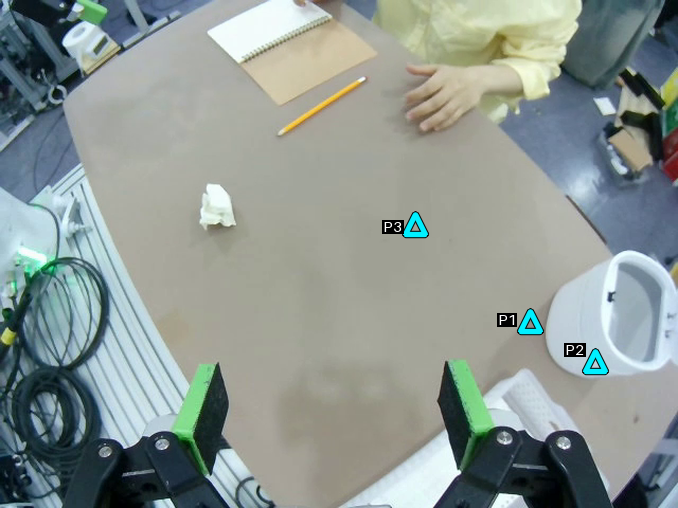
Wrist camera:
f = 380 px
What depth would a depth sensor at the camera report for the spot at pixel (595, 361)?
14.3 inches
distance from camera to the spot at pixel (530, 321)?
18.4 inches
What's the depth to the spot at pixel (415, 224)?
20.1 inches
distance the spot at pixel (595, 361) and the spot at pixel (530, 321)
4.6 inches
